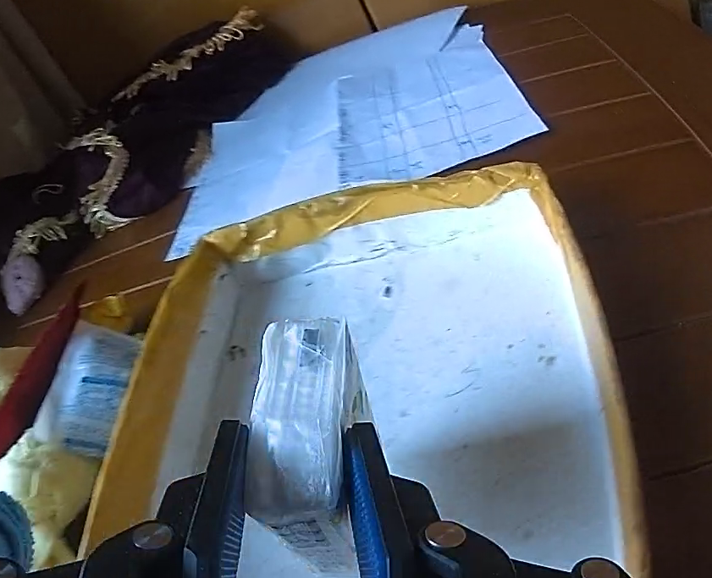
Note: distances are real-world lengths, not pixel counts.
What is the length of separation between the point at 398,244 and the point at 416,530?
203 millimetres

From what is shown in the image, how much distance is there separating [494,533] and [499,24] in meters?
0.476

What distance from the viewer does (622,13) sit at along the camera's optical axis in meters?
0.409

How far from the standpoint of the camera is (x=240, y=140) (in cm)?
48.8

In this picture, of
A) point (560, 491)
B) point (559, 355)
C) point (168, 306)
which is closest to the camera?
point (560, 491)

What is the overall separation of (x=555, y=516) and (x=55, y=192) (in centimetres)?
52.7

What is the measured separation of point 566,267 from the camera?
0.665 ft

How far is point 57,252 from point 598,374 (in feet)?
1.533

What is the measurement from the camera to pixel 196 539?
0.076 meters

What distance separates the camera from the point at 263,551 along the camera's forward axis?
18.7 centimetres

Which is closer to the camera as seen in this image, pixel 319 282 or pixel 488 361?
pixel 488 361

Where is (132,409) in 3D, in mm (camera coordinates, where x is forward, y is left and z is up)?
(203, 94, -51)

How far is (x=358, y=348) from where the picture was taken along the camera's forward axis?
0.243 m

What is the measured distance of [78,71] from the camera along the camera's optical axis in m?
0.591

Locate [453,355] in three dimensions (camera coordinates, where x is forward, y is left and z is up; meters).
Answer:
(0.222, -0.042, -0.029)

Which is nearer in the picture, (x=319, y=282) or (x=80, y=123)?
(x=319, y=282)

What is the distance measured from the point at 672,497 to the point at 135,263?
0.393 m

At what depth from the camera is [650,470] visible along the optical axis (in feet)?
0.517

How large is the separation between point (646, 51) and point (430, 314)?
0.312 metres

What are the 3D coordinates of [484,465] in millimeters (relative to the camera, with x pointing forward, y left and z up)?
(182, -49, -65)

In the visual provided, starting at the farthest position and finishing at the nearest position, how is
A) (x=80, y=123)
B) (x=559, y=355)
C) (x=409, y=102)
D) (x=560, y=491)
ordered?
(x=80, y=123) > (x=409, y=102) > (x=559, y=355) > (x=560, y=491)

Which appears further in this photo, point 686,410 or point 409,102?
point 409,102

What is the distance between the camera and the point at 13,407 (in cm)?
22.5
